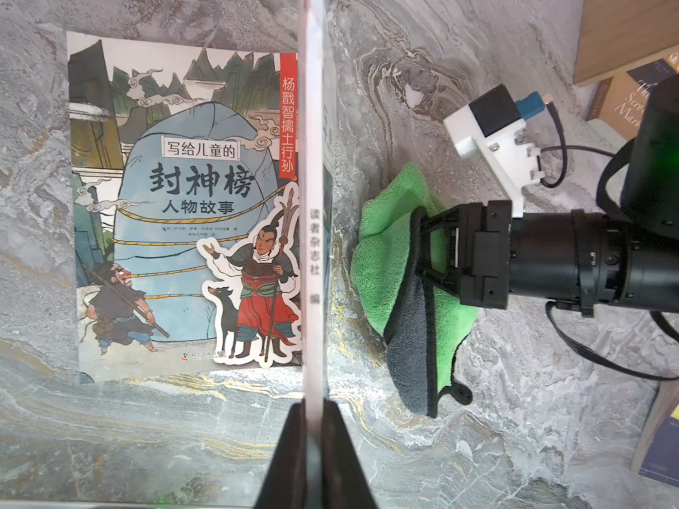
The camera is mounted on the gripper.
<question>How far is the fingertip position from the illustrated picture book at <184, 203>? Give it in mm. Tell me briefly.</question>
<answer>202 millimetres from the fingertips.</answer>
